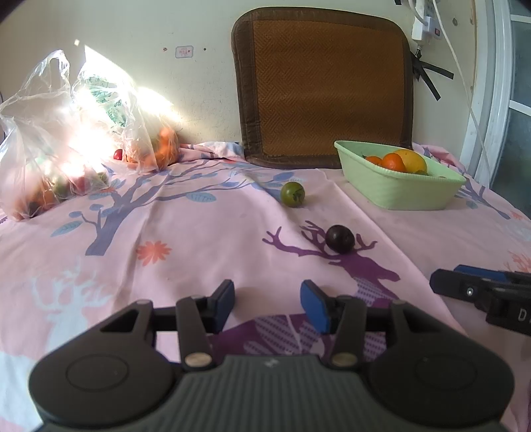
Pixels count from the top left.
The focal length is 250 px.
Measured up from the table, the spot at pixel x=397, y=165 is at 2in.
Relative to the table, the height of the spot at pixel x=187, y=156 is 0in.
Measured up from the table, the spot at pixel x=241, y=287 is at 0in.
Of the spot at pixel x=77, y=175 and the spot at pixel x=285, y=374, the spot at pixel x=77, y=175 is lower.
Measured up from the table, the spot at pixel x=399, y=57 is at 9in.
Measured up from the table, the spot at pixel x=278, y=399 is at 3in.
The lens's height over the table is 5in.
